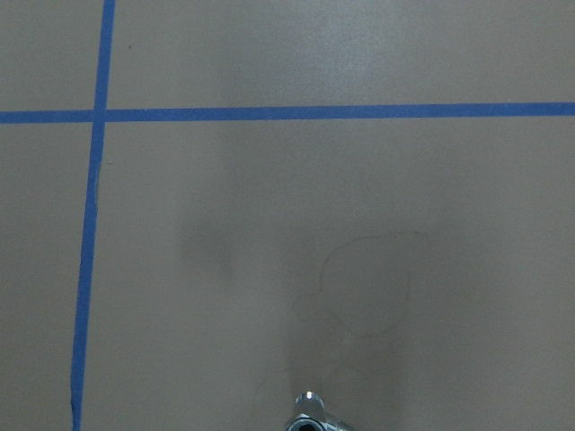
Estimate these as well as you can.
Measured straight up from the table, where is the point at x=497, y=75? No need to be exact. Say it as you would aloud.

zero millimetres

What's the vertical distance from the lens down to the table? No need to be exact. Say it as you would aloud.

three hundred millimetres

